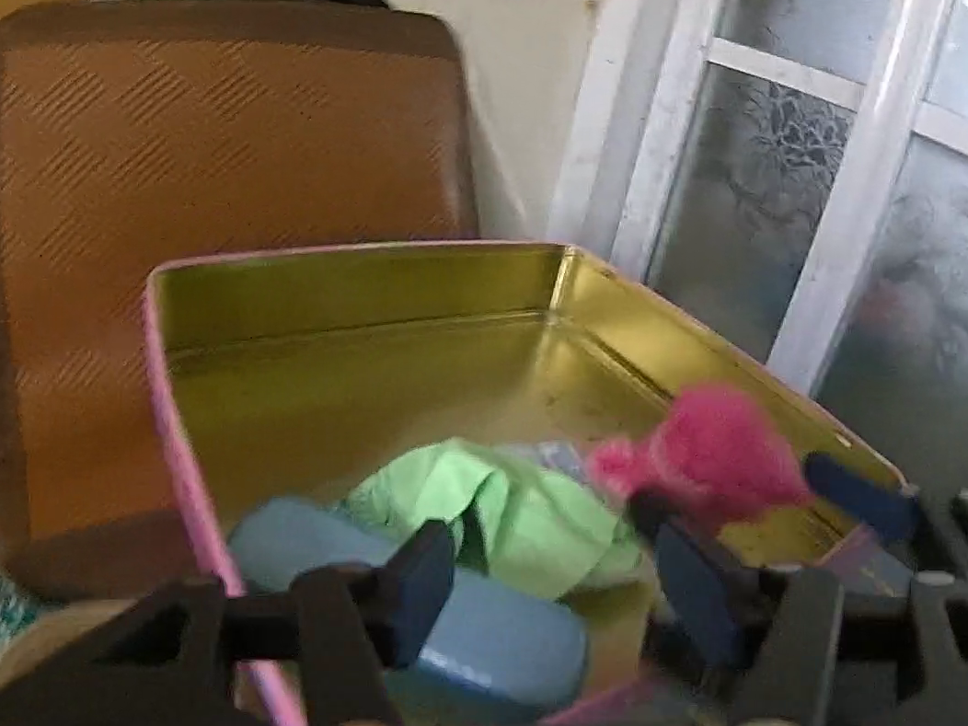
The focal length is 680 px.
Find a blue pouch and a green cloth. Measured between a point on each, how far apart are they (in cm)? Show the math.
Blue pouch: pixel (501, 654), depth ~ 21.6 cm
Green cloth: pixel (547, 538), depth ~ 29.4 cm
Offset across the image ~ 2.6 cm
Depth offset = 29.4 - 21.6 = 7.8 cm
Total distance = sqrt(offset across the image**2 + depth offset**2) = sqrt(2.6**2 + 7.8**2) = 8.2 cm
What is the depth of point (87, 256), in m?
0.31
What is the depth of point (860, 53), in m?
0.43
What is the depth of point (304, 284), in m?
0.39
